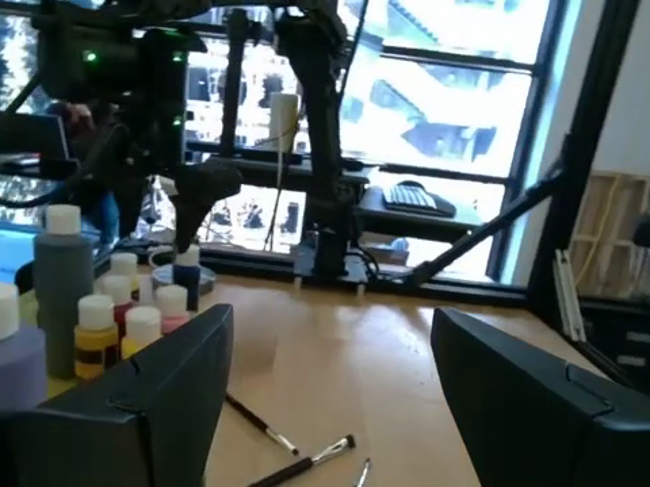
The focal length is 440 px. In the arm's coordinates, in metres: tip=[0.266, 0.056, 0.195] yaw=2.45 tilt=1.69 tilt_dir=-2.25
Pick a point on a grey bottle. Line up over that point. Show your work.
Grey bottle: at (64, 292)
Going straight down, the gripper lands: below the image
Offset right in the image ≈ -0.204 m
Offset up in the image ≈ 0.271 m
Image right, in the arm's axes = (cos(yaw), sin(yaw)) = (cos(2.45), sin(2.45)) = (-0.770, 0.638)
Image up, in the arm's axes = (-sin(yaw), cos(yaw)) = (-0.638, -0.770)
Move = offset right · image right + offset up · image up = -0.204 · (-0.770, 0.638) + 0.271 · (-0.638, -0.770) = (-0.016, -0.339) m
New position = tip + move = (0.266, 0.056) + (-0.016, -0.339) = (0.250, -0.283) m
Length of the move = √((-0.016)² + (-0.339)²) = 0.339 m
Lined up before the move (within 0.02 m)? 0.339 ≥ 0.02, so no
